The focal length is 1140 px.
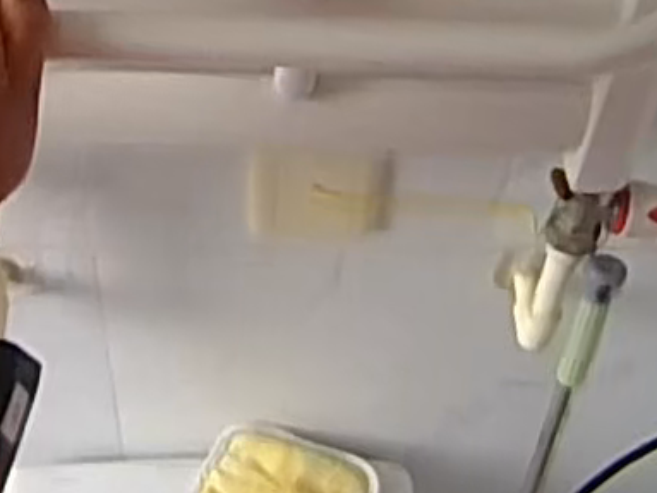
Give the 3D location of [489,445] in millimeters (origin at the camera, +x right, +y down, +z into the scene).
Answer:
(148, 182, 1038)

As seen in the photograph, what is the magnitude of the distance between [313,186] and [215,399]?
31.1 cm

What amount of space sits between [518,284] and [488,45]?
26.7 cm

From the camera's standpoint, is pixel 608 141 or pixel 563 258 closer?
pixel 608 141

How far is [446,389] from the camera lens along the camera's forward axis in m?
1.040

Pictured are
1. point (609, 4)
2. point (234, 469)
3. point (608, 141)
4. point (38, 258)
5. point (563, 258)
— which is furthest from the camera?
point (234, 469)

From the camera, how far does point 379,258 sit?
1008 mm

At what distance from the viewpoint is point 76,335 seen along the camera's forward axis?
0.980 meters

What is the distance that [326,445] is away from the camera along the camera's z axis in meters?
1.027

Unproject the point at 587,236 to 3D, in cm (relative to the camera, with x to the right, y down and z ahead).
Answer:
(16.7, -0.6, 74.3)

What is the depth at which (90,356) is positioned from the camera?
3.226ft

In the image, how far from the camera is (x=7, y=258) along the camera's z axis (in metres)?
0.836

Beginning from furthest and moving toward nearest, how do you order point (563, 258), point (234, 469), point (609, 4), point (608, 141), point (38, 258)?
point (234, 469) > point (38, 258) > point (563, 258) > point (608, 141) > point (609, 4)

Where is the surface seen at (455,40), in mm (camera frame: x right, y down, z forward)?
(69, -111, 635)

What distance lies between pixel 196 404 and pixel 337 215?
0.299 meters

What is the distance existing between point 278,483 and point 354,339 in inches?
5.83

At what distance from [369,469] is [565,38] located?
0.507 m

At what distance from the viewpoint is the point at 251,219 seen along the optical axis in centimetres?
80.1

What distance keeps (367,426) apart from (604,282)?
368 millimetres

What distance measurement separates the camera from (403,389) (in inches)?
41.18

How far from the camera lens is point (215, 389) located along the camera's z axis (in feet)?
3.371

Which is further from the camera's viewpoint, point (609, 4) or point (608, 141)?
point (608, 141)

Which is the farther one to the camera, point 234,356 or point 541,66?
point 234,356
